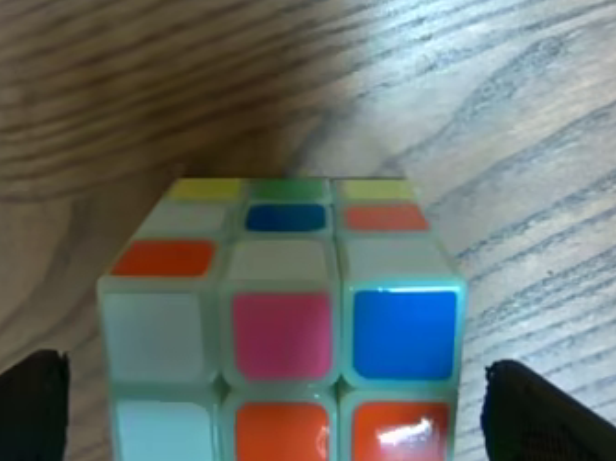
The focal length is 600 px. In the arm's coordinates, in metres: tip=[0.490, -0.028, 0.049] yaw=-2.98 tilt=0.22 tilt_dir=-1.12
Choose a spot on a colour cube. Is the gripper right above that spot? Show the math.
Colour cube: at (284, 285)
Where the gripper would land: (273, 380)
Offset right in the picture ≈ 0.000 m
Offset up in the picture ≈ 0.015 m
Picture right, in the arm's axes = (cos(yaw), sin(yaw)) = (cos(-2.98), sin(-2.98)) = (-0.987, -0.161)
Picture up, in the arm's axes = (-sin(yaw), cos(yaw)) = (0.161, -0.987)
Move = offset right · picture right + offset up · picture up = 0.000 · (-0.987, -0.161) + 0.015 · (0.161, -0.987) = (0.002, -0.015) m
Target = tip + move = (0.490, -0.028) + (0.002, -0.015) = (0.492, -0.043) m
Distance to move = √(0.002² + (-0.015)²) = 0.015 m
Lined up (within 0.02 m)? 0.015 < 0.02, so yes
